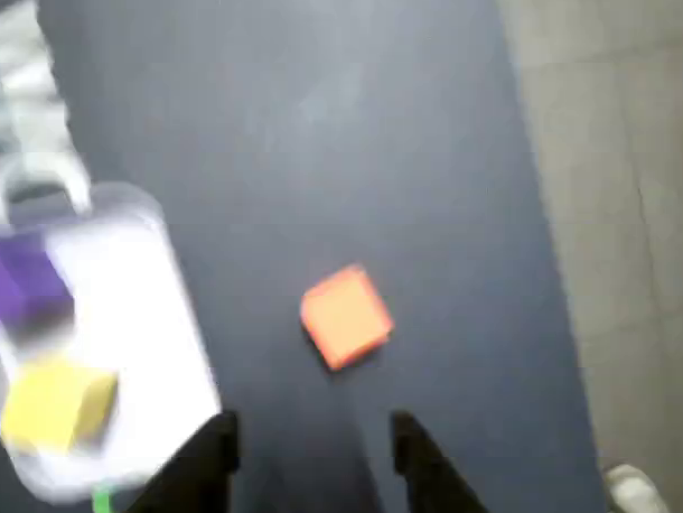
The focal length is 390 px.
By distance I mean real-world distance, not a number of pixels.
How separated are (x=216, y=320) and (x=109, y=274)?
4.0 cm

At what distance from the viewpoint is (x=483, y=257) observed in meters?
0.150

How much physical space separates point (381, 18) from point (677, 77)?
85.4 centimetres

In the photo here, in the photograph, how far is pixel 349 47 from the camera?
135mm

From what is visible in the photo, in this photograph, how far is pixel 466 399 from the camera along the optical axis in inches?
6.21

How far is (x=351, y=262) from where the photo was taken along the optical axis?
145mm

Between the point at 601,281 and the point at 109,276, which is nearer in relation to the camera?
the point at 109,276

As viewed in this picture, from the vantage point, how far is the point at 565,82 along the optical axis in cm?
68.0

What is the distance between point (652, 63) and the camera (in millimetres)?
691

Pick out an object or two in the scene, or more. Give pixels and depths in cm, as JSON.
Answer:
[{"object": "yellow block", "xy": [56, 404], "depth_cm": 12.4}, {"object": "orange block", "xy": [344, 315], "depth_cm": 13.1}, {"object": "purple-blue block", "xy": [22, 279], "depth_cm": 12.1}, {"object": "pale tray", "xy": [141, 294], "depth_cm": 13.8}]

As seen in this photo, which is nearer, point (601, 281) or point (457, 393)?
point (457, 393)

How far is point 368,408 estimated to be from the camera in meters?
0.153

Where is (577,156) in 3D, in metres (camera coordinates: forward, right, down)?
(0.696, 0.417, -0.177)

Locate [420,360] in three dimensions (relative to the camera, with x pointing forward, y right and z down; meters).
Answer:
(0.153, 0.031, 0.041)

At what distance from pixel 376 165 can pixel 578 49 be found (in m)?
0.739

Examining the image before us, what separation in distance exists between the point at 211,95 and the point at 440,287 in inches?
4.21

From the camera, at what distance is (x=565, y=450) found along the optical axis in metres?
0.166

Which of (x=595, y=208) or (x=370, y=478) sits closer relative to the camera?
(x=370, y=478)
